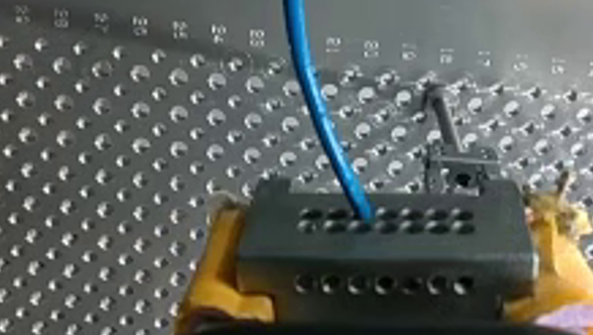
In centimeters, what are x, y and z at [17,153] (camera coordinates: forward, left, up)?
(46.6, 15.1, 0.7)

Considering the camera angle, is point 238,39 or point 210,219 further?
point 210,219

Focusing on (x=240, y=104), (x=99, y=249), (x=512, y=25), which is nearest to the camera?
(x=512, y=25)

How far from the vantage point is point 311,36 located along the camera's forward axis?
43.0 cm

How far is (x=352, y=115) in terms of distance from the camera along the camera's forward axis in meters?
0.44

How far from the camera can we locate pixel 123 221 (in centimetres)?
47.7

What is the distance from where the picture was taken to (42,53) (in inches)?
17.49

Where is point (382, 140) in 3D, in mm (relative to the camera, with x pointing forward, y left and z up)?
(447, -47, 15)

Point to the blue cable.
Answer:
(303, 58)

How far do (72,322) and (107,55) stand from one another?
16.6 centimetres

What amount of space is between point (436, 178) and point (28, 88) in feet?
0.79

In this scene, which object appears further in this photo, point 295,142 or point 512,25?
point 295,142

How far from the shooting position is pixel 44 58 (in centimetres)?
44.5

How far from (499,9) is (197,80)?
0.536 feet

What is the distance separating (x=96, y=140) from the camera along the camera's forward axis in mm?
460

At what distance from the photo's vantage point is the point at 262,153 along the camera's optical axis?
0.46 meters

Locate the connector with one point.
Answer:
(382, 224)

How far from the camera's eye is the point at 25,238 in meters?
0.48

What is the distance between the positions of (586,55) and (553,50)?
0.059 feet
